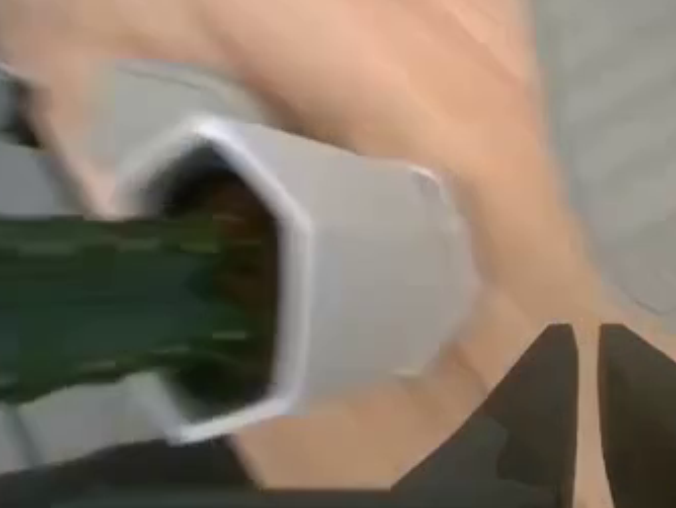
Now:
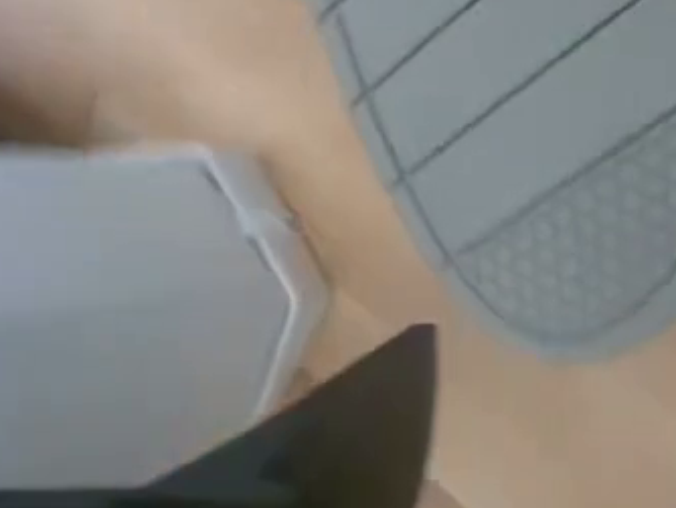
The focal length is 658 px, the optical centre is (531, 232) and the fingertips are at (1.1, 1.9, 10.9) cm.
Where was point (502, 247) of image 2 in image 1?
[635, 247]
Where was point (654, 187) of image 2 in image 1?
out of view
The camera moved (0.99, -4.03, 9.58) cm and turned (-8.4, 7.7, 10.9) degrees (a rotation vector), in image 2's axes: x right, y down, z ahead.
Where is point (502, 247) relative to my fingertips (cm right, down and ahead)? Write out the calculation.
Same point in image 1: (635, 247)
Lens distortion: small
Without the rotation = (635, 247) rotated by (8.4, -7.7, -10.9) degrees = (538, 139)
Disparity in y = 139 - 247 = -108 px
Pixels from centre = 139 - 232 = -93 px
Depth = (focal length · move down - pixels from centre · move ahead) / disparity = (658 · (-4.03) - (-93) · 9.58) / (-108) = (-2651.74 - (-890.94)) / (-108) = -1760.8 / (-108) = 16.3 cm
Right of the camera = (x - centre x) · depth / focal length = (502 - 531) · 16.3 / 658 = -0.7 cm
Down from the camera = (y - centre y) · depth / focal length = (247 - 232) · 16.3 / 658 = 0.4 cm
Offset = (right, down, depth) - fingertips = (-0.7, 0.4, 16.3) - (1.1, 1.9, 10.9) = (-1.8, -1.5, 5.4) cm
Would closing now pinch that exact spot? no
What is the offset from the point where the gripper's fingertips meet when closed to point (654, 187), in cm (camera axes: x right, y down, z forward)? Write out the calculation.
Same point in image 1: out of view, so can't triangulate
Estimated depth ≈ 15.3 cm
Right of the camera = (x - centre x) · depth / focal length = (654 - 531) · 15.3 / 658 = 2.9 cm
Down from the camera = (y - centre y) · depth / focal length = (187 - 232) · 15.3 / 658 = -1.0 cm
Offset = (right, down, depth) - fingertips = (2.9, -1.0, 15.3) - (1.1, 1.9, 10.9) = (1.8, -2.9, 4.4) cm
Would closing now pinch that exact spot? no
